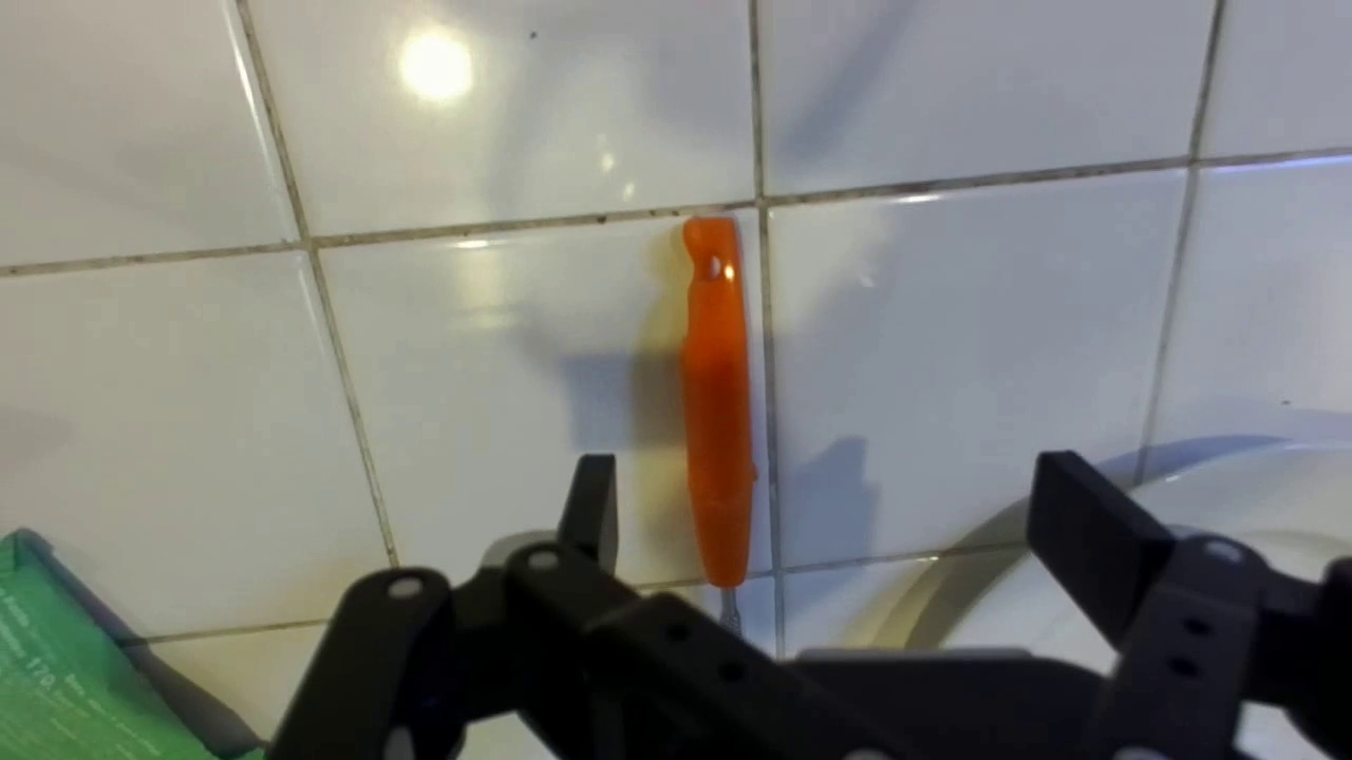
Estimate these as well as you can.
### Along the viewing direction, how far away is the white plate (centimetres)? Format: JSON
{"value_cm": 21.4}

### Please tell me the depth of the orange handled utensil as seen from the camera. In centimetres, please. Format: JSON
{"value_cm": 20.2}

